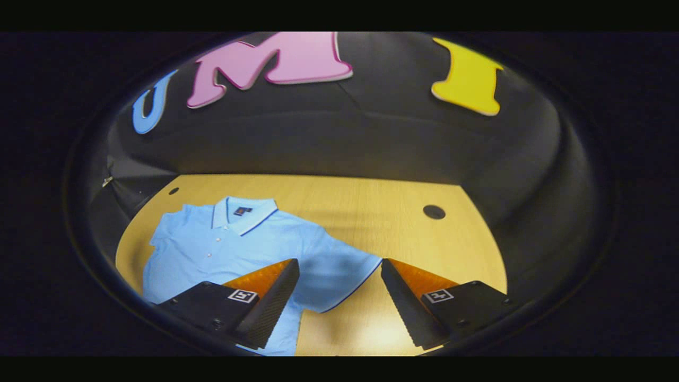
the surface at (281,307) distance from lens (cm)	8.2
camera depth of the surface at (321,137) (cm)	34.6
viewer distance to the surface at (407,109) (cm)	25.7
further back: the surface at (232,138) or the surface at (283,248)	surface at (232,138)
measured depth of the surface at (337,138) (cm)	34.9
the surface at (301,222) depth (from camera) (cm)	32.6
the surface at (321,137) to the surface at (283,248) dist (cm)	28.6
